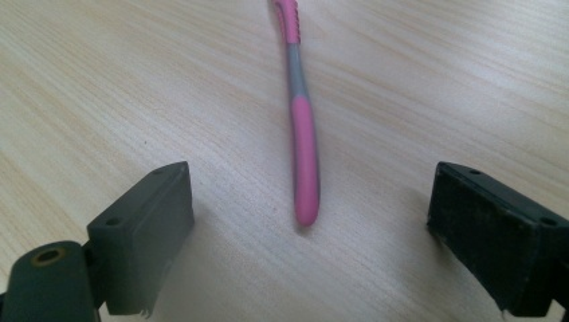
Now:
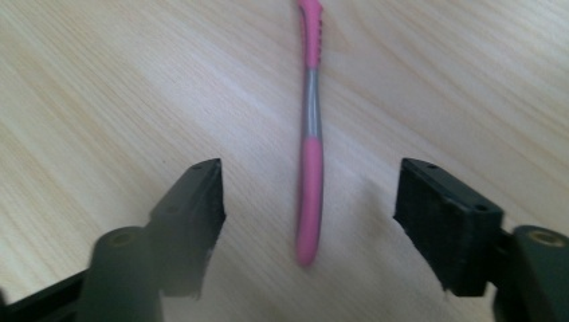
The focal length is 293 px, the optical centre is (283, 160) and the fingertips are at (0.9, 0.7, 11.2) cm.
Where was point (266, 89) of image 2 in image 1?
[250, 72]
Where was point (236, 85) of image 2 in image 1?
[221, 71]
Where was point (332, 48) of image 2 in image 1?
[309, 37]
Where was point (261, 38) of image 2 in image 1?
[242, 33]
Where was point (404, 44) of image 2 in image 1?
[379, 31]
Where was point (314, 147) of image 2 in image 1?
[303, 107]
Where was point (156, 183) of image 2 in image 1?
[136, 163]
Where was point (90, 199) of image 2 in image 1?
[59, 186]
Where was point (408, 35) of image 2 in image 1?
[382, 24]
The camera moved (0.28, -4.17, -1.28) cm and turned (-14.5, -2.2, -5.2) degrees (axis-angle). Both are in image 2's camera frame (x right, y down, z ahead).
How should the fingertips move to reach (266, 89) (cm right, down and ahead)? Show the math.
Same point in image 1: (250, 72)
Lens distortion: small
Without the rotation = (250, 72) rotated by (14.5, 2.2, 5.2) degrees = (271, -20)
Shift in y = -20 - 89 = -109 px
Pixels from centre = -20 - 160 = -180 px
Depth = (focal length * move down - pixels from centre * move ahead) / shift = (293 * (-4.17) - (-180) * (-1.28)) / (-109) = (-1221.81 - 230.4) / (-109) = -1452.21 / (-109) = 13.3 cm
Right of the camera = (x - centre x) * depth / focal length = (266 - 283) * 13.3 / 293 = -0.8 cm
Down from the camera = (y - centre y) * depth / focal length = (89 - 160) * 13.3 / 293 = -3.2 cm
Offset = (right, down, depth) - fingertips = (-0.8, -3.2, 13.3) - (0.9, 0.7, 11.2) = (-1.7, -3.9, 2.1) cm
If I closed now, would that point be between the fingertips? no
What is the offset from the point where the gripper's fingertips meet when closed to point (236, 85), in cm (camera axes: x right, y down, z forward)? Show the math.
Same point in image 1: (221, 71)
Lens distortion: small
Without the rotation = (221, 71) rotated by (14.5, 2.2, 5.2) degrees = (239, -23)
Shift in y = -23 - 85 = -108 px
Pixels from centre = -23 - 160 = -183 px
Depth = (focal length * move down - pixels from centre * move ahead) / shift = (293 * (-4.17) - (-183) * (-1.28)) / (-108) = (-1221.81 - 234.24) / (-108) = -1456.05 / (-108) = 13.5 cm
Right of the camera = (x - centre x) * depth / focal length = (236 - 283) * 13.5 / 293 = -2.2 cm
Down from the camera = (y - centre y) * depth / focal length = (85 - 160) * 13.5 / 293 = -3.5 cm
Offset = (right, down, depth) - fingertips = (-2.2, -3.5, 13.5) - (0.9, 0.7, 11.2) = (-3.1, -4.2, 2.3) cm
If I closed now, would that point be between the fingertips? no
